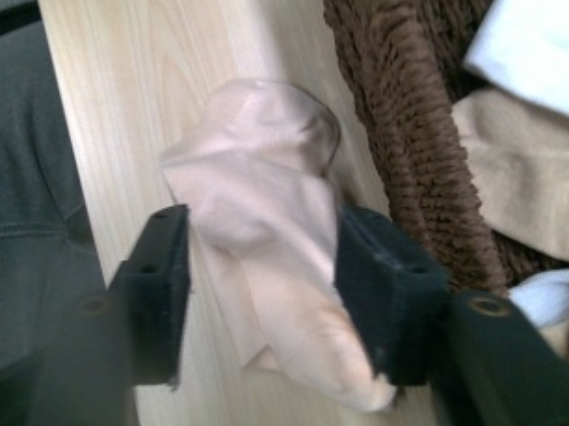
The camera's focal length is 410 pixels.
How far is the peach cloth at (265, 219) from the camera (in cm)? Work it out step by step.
Real span ≈ 15.7 cm
Endpoints: (236, 80), (300, 382)
Span in the image = √((300 - 236)² + (382 - 80)²) = 309 px
Distance = focal length × real span / span in the image = 410 × 15.7 / 309 = 20.8 cm
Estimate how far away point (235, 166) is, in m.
0.19
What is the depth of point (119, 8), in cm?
24.1
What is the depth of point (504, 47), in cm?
17.7
